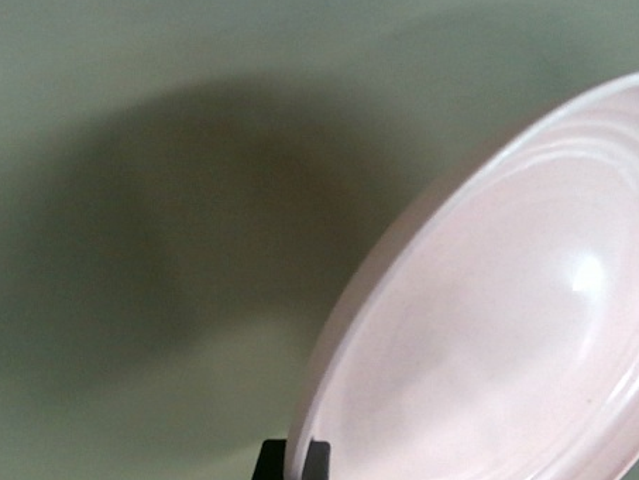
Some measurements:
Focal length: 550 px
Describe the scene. A shiny pale pink dish is tilted up on its edge at the right, with dark gripper tips on either side of its rim at the bottom. Behind it is a plain grey-green surface with a large soft shadow across it.
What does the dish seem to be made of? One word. Plastic
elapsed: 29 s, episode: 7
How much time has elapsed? 29 seconds
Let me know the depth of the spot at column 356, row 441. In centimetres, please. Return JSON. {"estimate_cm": 17}
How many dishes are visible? Just one
